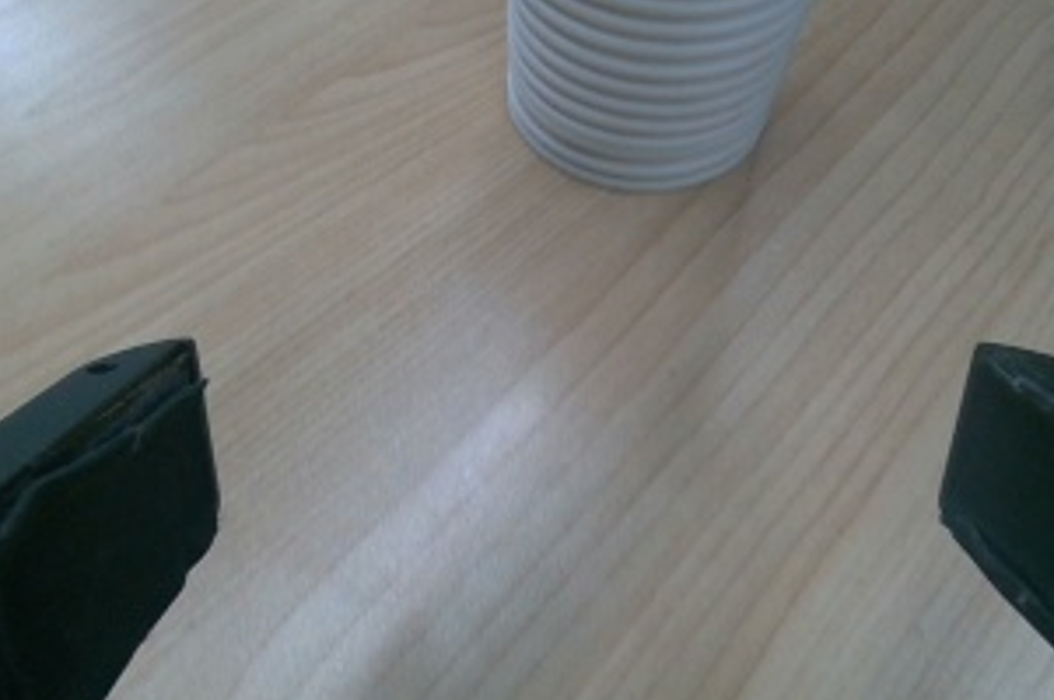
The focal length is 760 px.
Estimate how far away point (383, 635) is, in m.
0.148
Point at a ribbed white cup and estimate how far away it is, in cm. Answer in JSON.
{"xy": [649, 36], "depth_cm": 15.8}
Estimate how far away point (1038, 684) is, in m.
0.144
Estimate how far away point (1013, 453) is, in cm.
7.7
